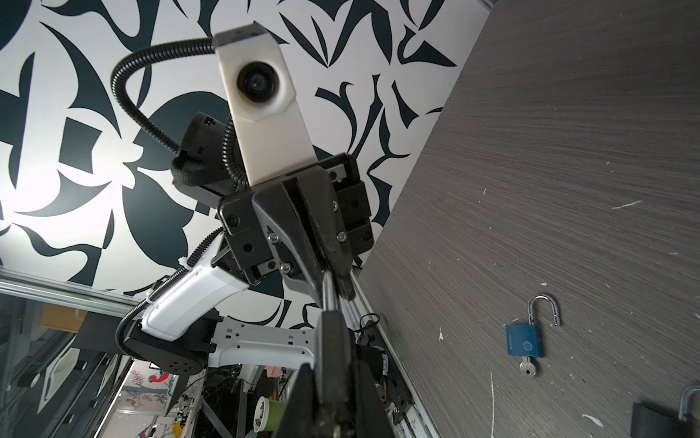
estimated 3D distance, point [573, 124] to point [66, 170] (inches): 37
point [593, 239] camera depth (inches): 13
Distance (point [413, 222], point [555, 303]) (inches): 13
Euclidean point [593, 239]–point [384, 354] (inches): 15
